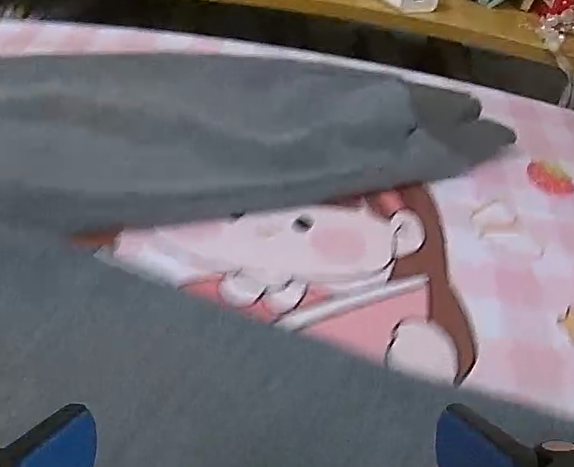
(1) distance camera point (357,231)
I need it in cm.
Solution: ~32.6 centimetres
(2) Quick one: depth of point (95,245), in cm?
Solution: ~29.2 centimetres
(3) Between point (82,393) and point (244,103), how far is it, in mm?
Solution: ~226 millimetres
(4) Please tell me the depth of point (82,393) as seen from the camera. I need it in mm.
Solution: ~223 millimetres
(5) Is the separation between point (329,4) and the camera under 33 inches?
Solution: Yes
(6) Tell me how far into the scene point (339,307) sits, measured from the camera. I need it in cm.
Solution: ~28.4 centimetres
